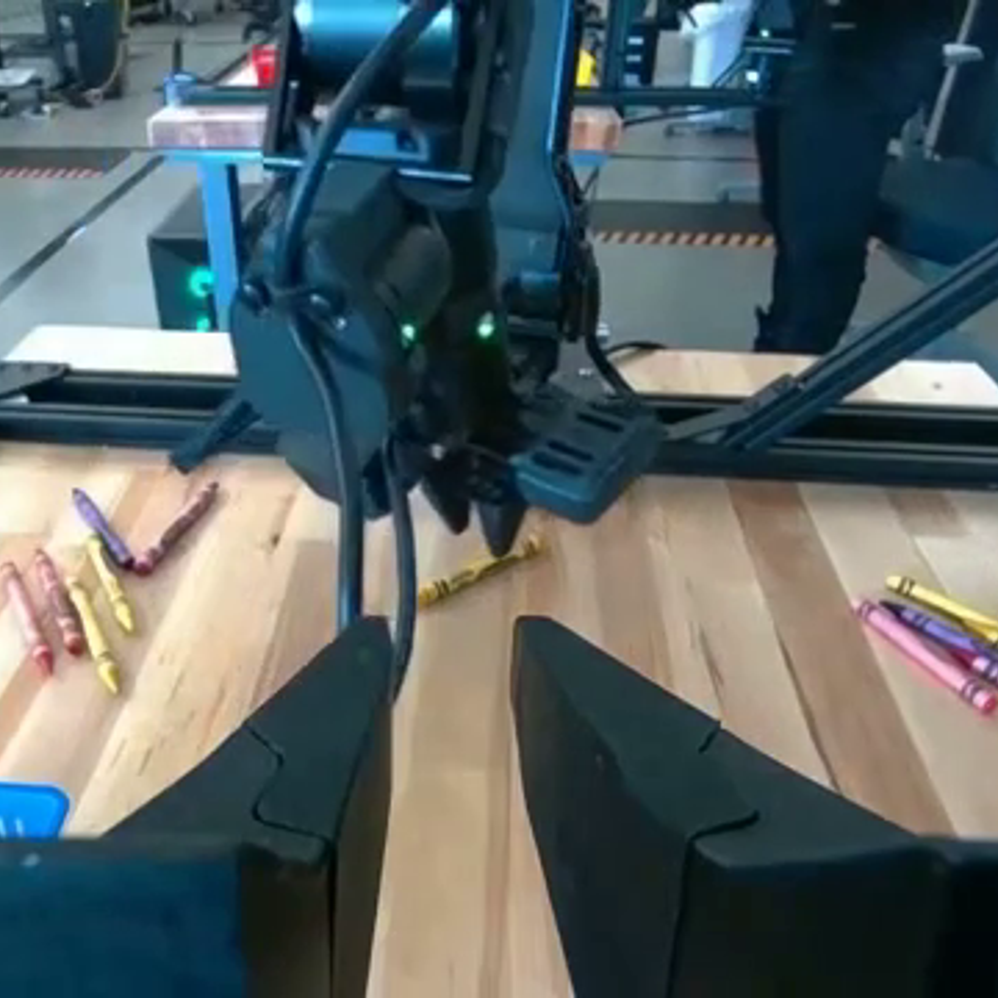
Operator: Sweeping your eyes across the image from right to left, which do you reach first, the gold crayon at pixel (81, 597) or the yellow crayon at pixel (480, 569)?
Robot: the yellow crayon
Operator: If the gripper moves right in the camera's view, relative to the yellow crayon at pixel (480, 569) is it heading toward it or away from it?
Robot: toward it
